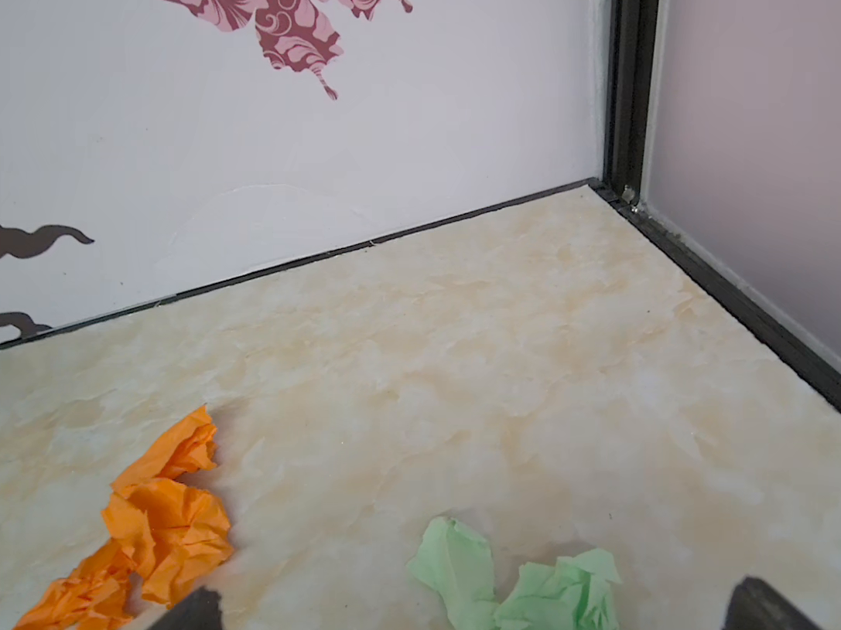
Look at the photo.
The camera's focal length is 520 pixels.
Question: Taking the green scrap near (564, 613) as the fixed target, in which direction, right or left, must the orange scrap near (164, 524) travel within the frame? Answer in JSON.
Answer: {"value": "right"}

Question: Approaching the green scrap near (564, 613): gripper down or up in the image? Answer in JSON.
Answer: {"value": "down"}

